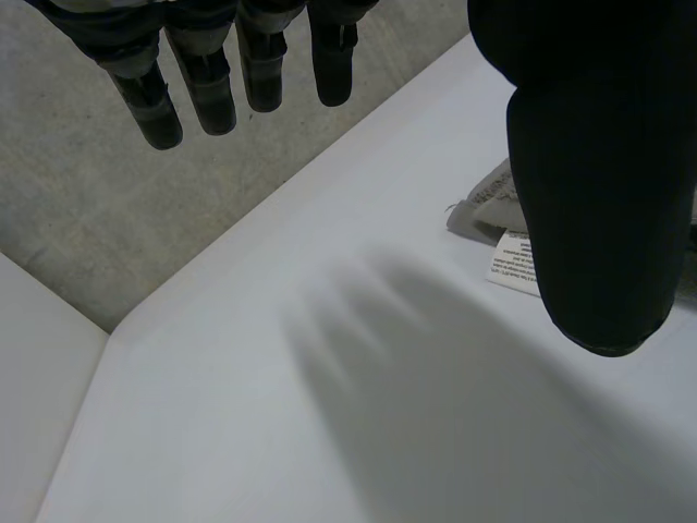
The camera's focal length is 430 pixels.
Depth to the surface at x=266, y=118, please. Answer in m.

0.592 m.

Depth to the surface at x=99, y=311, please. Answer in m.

0.611 m.

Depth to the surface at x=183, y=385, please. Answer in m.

0.333 m.

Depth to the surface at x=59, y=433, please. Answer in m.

0.409 m.

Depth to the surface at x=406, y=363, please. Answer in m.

0.197 m.

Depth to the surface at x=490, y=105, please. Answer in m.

0.374 m.

